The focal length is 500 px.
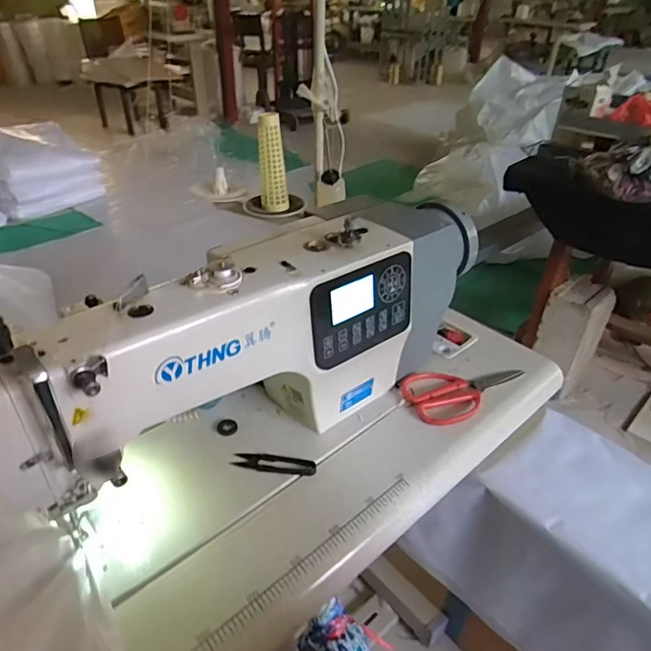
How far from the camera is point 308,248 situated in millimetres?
554

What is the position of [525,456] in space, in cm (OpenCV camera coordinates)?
(34.3, 22.5, 85.9)

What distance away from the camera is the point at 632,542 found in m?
0.750

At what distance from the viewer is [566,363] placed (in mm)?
1737

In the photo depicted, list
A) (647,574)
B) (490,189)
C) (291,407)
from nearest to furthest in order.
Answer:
(291,407), (647,574), (490,189)

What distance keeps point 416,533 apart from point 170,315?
79.6 centimetres

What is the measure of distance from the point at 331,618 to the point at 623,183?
1.297 m

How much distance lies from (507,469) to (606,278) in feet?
4.811

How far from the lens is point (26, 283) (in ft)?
4.126

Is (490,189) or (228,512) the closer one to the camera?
(228,512)

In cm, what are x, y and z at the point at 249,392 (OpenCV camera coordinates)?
(-10.5, 9.3, 68.8)

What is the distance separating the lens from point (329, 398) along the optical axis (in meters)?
0.613

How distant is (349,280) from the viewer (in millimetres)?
529

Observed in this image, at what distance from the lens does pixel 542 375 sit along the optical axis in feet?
2.439

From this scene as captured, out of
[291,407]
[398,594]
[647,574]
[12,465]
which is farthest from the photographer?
[398,594]

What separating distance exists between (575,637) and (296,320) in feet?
2.406

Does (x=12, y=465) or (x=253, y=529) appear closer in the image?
(x=12, y=465)

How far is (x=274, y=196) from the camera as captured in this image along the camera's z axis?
96.0cm

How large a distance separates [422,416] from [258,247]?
12.14 inches

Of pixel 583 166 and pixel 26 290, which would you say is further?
pixel 583 166

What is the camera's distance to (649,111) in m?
1.642

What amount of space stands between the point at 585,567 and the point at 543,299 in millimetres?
1074

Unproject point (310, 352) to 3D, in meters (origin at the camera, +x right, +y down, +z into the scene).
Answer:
(-0.016, 0.028, 0.532)
